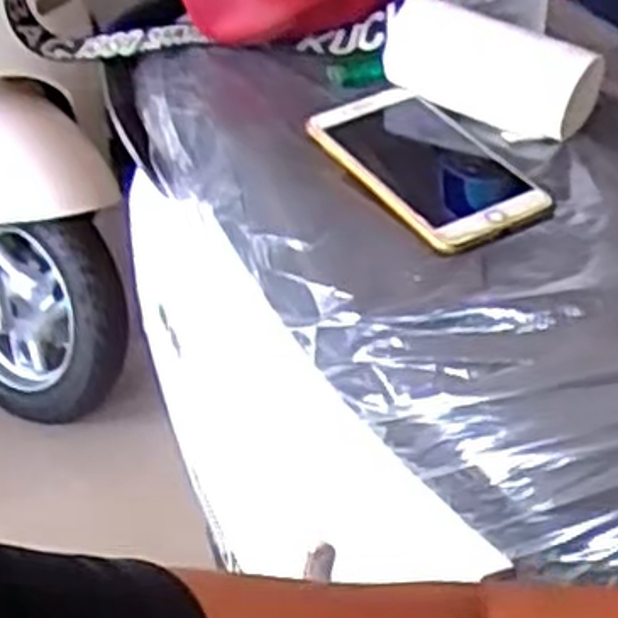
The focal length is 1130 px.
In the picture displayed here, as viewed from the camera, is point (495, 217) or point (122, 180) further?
point (122, 180)

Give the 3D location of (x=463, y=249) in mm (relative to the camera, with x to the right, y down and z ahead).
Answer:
(84, -32, 616)

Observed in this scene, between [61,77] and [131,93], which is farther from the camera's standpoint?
[61,77]

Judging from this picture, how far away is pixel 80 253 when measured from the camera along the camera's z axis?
67.91 inches

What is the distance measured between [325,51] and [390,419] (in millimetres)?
330

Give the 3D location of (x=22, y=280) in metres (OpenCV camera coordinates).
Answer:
(-0.459, -0.046, 1.814)

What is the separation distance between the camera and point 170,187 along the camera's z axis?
839 mm

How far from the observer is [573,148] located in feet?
2.233

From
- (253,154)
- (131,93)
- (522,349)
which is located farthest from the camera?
(131,93)

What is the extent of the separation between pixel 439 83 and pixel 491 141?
0.055m

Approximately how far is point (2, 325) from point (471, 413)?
1.392 metres

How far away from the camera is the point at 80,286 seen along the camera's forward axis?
69.02 inches

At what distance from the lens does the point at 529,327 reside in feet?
1.863

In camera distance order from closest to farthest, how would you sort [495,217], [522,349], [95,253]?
[522,349], [495,217], [95,253]

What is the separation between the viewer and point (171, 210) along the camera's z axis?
3.138 feet

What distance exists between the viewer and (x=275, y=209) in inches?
27.14

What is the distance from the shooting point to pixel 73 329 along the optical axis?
1794mm

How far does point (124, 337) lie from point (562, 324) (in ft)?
4.196

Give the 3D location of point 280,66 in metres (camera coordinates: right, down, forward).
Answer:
(-0.020, -0.170, 0.809)

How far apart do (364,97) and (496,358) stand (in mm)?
233

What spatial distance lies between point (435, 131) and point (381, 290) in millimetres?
152

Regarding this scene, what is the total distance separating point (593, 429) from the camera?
0.533 metres

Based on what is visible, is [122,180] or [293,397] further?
[122,180]
